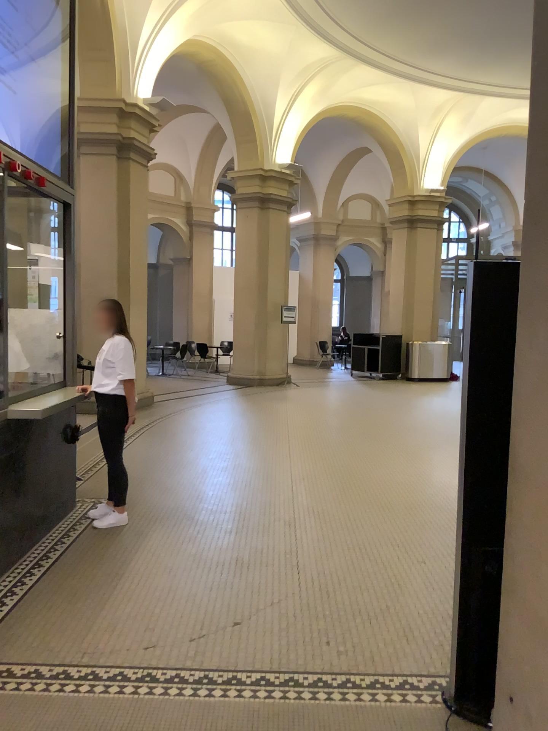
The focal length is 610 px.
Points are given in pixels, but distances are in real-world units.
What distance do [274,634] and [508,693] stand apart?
1486 millimetres

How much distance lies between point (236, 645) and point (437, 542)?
190cm

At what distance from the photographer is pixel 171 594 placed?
3.43 metres

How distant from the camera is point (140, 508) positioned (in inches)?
188

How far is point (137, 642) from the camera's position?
2.91 m

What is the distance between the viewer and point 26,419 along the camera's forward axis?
3775mm

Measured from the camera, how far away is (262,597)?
3438 mm

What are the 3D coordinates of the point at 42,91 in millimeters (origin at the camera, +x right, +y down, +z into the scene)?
(-1526, -1786, 3992)

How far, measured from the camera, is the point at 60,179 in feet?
14.5

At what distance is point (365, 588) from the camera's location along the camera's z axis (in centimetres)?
357

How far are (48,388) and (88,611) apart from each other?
1887 mm

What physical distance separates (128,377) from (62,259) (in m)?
1.06

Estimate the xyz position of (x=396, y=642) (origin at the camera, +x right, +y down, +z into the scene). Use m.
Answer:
(0.60, 1.37, 2.99)

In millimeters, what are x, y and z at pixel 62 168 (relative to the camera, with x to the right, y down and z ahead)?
(-1566, -1436, 4480)

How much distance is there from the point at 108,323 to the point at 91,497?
4.80 ft

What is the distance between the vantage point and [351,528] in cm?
450

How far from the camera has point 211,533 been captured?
170 inches

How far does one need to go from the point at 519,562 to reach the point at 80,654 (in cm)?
208
